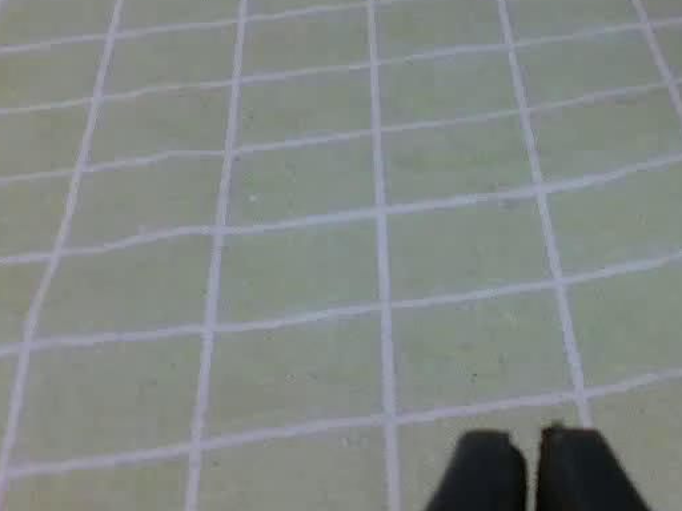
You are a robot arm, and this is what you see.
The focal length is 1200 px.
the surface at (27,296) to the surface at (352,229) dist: 9.3 cm
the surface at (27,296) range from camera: 35.8 cm
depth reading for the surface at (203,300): 34.4 cm
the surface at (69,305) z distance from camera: 35.2 cm
